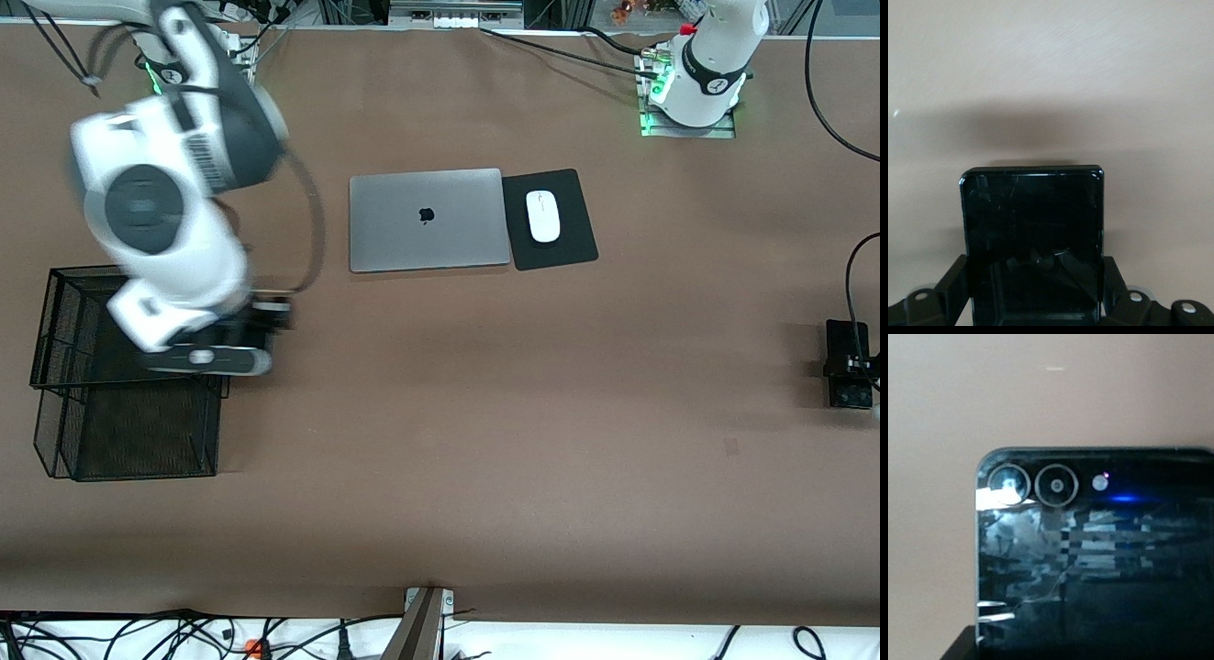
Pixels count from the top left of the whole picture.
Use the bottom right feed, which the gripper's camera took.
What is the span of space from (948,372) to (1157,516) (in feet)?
1.072

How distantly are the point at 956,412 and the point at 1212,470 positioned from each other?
0.330 meters

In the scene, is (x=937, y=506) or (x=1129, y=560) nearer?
(x=1129, y=560)

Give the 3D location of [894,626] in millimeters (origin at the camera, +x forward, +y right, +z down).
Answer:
(484, -139, 118)

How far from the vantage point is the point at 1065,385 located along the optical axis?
0.419 metres

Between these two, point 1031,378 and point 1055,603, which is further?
point 1031,378

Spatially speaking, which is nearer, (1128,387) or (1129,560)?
(1129,560)

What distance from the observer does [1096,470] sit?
14.1 cm

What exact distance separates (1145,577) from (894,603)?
1.251 feet

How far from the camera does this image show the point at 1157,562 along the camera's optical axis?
0.141 meters

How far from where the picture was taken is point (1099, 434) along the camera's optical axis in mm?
427

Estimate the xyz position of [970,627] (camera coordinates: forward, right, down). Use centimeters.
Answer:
(15.9, -2.4, 4.0)

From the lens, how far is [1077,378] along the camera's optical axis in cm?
41.7

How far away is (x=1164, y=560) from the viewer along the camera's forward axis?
0.141m

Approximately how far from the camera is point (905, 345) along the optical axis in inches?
16.66

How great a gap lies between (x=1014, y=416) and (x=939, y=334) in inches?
3.50

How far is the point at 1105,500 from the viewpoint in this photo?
14.2 cm
